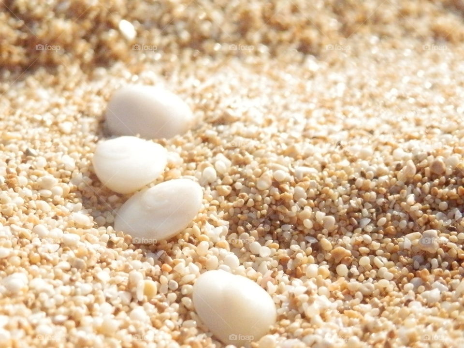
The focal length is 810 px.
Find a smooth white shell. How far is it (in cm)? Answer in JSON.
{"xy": [160, 210], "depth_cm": 12.2}
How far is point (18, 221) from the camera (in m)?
0.120
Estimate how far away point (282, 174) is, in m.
0.128
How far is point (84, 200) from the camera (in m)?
0.127
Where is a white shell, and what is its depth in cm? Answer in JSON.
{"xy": [147, 112], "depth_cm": 13.6}
